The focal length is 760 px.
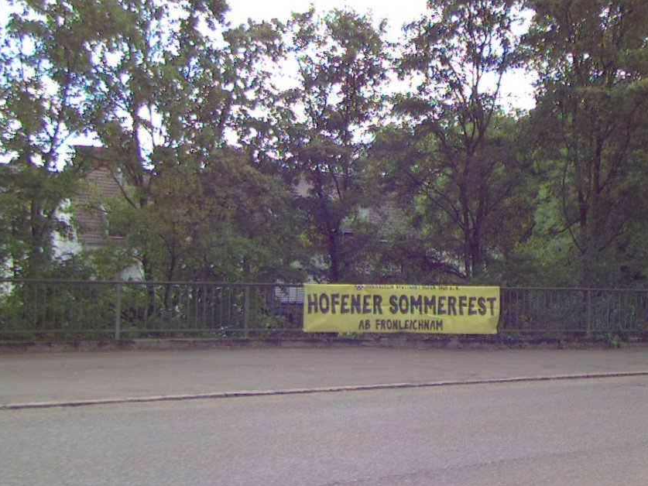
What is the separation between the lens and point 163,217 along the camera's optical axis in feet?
52.7

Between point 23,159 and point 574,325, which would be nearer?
point 23,159

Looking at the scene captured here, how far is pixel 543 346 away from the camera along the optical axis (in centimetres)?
1394

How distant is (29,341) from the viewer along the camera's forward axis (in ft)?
42.8

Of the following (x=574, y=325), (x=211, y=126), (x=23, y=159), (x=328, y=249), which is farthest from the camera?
(x=328, y=249)

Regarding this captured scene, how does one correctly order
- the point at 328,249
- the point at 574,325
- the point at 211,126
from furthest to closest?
the point at 328,249
the point at 211,126
the point at 574,325

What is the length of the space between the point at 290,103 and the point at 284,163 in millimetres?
1450

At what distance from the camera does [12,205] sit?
14.4m

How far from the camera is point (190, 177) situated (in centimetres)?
1506

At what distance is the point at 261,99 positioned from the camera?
789 inches

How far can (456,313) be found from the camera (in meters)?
15.2

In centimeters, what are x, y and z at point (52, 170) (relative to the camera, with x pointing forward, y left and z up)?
(1434, 497, 127)

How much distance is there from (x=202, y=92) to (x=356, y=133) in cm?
443

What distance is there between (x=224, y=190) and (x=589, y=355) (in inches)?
300

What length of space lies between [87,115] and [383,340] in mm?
6824

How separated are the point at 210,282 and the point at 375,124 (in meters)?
6.04

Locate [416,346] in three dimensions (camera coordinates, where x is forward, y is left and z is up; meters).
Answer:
(13.58, -1.67, -1.79)

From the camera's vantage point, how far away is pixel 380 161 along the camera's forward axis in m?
20.5

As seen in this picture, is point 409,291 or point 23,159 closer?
point 23,159

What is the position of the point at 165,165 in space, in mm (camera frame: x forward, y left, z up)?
(15150, 3076, 1435)

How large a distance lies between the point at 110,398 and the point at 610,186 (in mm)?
11877

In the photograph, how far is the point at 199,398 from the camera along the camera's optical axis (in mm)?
7950

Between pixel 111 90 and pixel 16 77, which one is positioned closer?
pixel 16 77
